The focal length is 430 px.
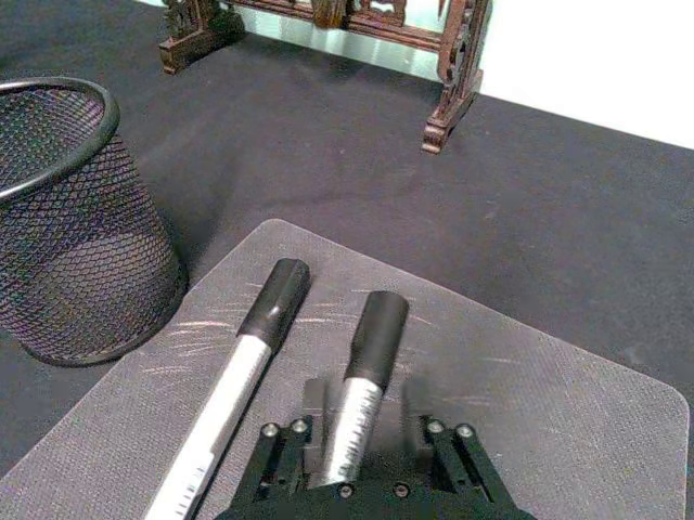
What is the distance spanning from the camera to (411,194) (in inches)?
10.75

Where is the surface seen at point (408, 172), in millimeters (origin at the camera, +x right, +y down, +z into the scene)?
(43, -59, 288)

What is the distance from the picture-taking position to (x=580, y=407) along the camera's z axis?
0.591 feet

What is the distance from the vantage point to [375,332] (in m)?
0.188

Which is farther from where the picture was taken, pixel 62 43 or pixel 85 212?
pixel 62 43

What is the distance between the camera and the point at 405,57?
1.250 ft

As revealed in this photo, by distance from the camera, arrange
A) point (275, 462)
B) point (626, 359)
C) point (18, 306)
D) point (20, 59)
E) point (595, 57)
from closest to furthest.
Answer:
point (275, 462)
point (18, 306)
point (626, 359)
point (595, 57)
point (20, 59)

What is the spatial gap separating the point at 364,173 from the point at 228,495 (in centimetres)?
20.3

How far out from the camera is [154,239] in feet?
0.623

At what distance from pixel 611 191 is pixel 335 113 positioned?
0.204 meters

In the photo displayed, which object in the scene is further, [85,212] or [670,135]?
[670,135]

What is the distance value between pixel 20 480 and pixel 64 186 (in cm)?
11.4

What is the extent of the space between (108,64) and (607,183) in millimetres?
431

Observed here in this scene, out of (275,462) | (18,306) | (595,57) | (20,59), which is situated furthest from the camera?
(20,59)

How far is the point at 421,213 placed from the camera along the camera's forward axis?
0.260 m

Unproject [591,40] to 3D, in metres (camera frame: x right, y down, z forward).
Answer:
(0.174, -0.155, 0.297)

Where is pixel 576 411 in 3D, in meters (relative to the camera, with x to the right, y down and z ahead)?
(0.098, 0.064, 0.179)

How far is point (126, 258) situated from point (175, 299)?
4.3 centimetres

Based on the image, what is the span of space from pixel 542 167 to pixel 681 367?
15.2cm

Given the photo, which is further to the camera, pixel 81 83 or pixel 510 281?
pixel 510 281

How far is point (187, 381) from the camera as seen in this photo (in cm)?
18.7

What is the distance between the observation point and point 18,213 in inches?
5.25

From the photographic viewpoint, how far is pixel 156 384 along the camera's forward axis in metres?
0.186
